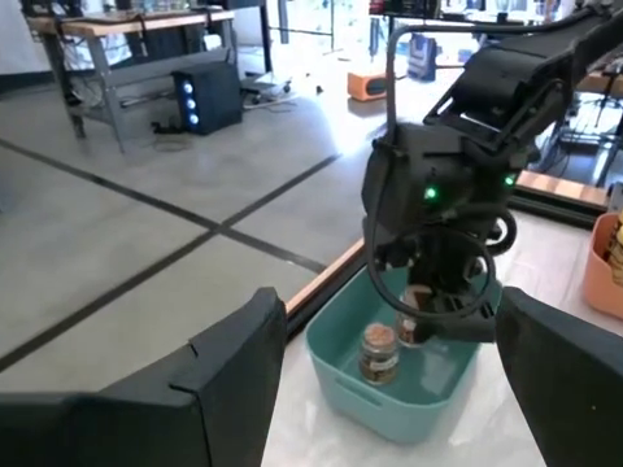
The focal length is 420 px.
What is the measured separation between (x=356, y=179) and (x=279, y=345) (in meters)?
2.73

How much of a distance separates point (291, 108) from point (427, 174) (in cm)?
405.8

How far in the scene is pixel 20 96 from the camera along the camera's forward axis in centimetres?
479.0

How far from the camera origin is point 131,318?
1.76 m

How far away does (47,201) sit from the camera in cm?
267.0

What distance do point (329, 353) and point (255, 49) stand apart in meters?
4.71

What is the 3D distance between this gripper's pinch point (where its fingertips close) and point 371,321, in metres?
0.40

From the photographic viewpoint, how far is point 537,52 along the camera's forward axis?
28.6 centimetres

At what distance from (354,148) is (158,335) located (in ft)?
6.87

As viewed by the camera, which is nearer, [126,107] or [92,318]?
[92,318]

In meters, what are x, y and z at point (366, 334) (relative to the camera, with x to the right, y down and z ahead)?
(0.055, 0.099, 0.408)

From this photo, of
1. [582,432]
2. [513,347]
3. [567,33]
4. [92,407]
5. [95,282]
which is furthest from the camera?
[95,282]

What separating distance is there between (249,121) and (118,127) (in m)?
1.08

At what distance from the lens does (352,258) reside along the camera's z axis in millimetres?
601

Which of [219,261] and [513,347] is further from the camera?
[219,261]

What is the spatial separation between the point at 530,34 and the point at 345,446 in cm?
38.2

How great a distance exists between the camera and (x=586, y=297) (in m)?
0.51

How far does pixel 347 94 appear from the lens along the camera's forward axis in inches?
179.36

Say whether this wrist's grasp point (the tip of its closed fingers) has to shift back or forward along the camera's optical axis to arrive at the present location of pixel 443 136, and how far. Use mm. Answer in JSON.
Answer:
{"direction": "forward", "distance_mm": 179}

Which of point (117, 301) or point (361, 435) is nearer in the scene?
point (361, 435)

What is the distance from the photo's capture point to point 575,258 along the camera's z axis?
59.3cm

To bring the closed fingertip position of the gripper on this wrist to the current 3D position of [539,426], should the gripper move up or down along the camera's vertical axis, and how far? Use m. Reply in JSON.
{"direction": "down", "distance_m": 0.019}

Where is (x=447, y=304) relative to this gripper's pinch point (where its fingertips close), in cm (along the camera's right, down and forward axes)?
(9.3, 3.9, 23.4)

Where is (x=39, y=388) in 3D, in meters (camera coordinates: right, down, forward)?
(-0.912, 0.524, 1.490)

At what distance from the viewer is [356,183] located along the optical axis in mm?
2722

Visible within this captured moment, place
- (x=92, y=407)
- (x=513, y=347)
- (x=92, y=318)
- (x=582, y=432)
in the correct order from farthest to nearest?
(x=92, y=318), (x=513, y=347), (x=582, y=432), (x=92, y=407)

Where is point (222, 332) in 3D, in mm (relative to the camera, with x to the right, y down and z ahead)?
(-16, 19, 80)
